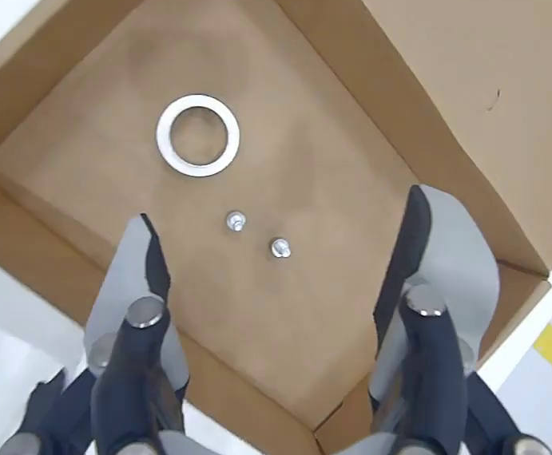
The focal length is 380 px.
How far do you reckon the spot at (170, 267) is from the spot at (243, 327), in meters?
0.069 meters.
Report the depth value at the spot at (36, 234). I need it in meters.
0.225 meters.
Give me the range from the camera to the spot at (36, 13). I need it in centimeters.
15.5 centimeters.
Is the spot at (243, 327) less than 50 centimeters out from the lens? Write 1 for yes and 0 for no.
1
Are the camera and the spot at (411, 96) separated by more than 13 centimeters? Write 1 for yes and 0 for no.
1
